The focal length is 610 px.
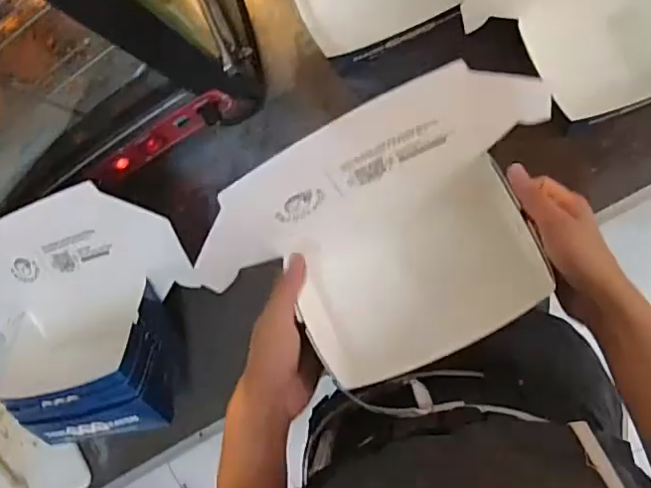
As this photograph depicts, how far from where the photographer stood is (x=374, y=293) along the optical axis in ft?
1.776

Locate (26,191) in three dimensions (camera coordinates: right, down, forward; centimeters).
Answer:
(-32.1, -6.4, 59.5)

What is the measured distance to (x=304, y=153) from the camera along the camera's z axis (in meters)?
0.374

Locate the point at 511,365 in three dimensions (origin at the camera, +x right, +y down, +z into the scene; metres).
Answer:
(0.149, 0.097, 0.468)

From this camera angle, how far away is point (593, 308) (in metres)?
0.399

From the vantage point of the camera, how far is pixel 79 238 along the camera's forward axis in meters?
0.601

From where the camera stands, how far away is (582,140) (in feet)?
1.890

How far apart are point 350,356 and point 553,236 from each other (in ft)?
0.707

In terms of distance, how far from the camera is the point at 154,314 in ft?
1.982

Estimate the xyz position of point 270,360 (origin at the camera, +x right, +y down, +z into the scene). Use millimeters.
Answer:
(-42, 84, 444)

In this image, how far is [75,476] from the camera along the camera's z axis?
0.696m

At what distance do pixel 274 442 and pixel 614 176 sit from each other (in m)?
0.434

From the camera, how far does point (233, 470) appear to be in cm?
42.4

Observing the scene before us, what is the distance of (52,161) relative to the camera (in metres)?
0.587
